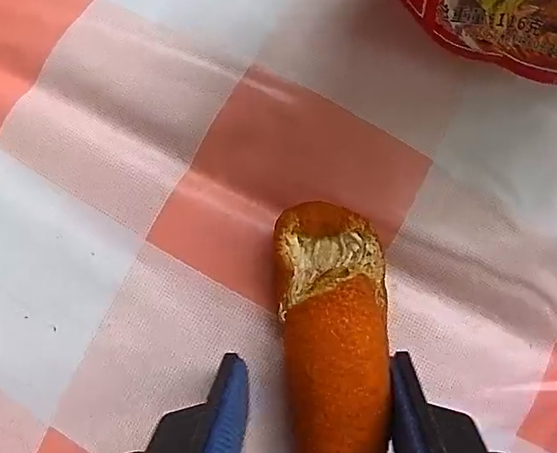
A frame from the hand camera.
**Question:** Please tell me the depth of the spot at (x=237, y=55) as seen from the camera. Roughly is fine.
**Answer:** 6 inches from the camera.

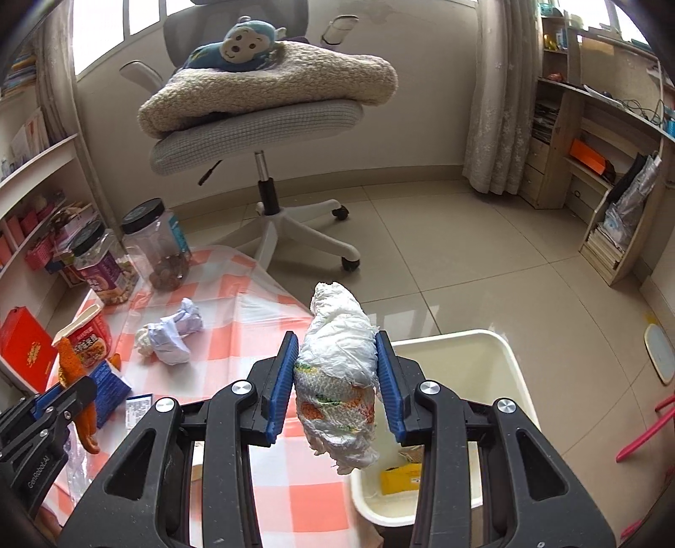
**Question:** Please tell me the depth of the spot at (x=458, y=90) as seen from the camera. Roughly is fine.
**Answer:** 38 inches from the camera.

